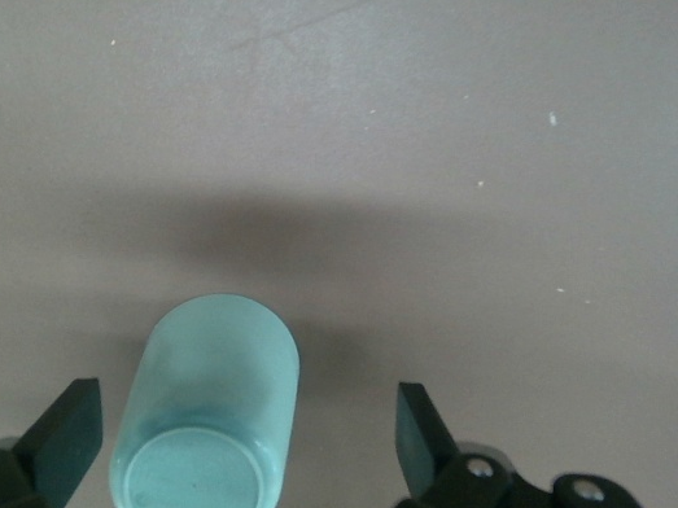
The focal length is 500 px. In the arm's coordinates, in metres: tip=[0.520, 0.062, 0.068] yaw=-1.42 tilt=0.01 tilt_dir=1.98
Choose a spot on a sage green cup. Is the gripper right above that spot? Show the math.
Sage green cup: pixel (209, 410)
Where the gripper would land: (254, 394)
Gap right in the image ≈ -0.013 m
Gap up in the image ≈ 0.001 m
Image right, in the arm's axes = (cos(yaw), sin(yaw)) = (cos(-1.42), sin(-1.42)) = (0.150, -0.989)
Image up, in the arm's axes = (-sin(yaw), cos(yaw)) = (0.989, 0.150)
Move = gap right × image right + gap up × image up = -0.013 × (0.150, -0.989) + 0.001 × (0.989, 0.150) = (-0.001, 0.013) m
Target = tip + move = (0.520, 0.062) + (-0.001, 0.013) = (0.519, 0.075) m
Distance to move = √((-0.001)² + 0.013²) = 0.013 m
Lined up (within 0.02 m)? 0.013 < 0.02, so yes
